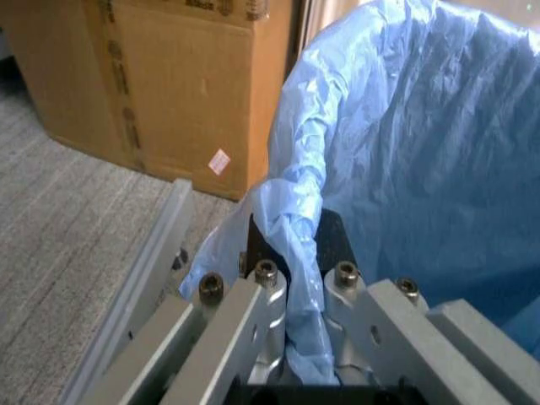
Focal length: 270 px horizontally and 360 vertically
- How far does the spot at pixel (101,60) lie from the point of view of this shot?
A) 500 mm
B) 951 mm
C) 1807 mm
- A
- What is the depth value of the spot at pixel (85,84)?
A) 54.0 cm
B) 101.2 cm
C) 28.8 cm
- A
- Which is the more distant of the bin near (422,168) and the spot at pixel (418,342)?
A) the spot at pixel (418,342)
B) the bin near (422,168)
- B
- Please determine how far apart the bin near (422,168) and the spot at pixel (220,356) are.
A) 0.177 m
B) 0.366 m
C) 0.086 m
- A
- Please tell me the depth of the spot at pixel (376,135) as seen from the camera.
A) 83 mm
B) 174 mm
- B
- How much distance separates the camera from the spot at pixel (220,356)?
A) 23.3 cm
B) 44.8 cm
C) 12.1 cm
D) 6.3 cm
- D
